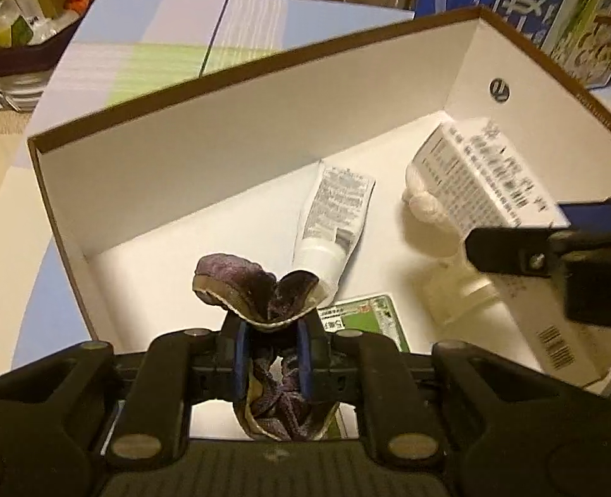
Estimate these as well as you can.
measured depth of point (560, 134): 320 mm
point (18, 238) to point (172, 435) straight line: 296 mm
point (475, 12) depth: 321 mm
distance between point (475, 12) and point (456, 40): 28 mm
depth at point (319, 50): 265 mm
point (17, 28) distance to camera: 720 mm
estimated 3D distance, point (319, 50) to point (560, 134): 201 mm
distance camera to point (172, 435): 65 mm
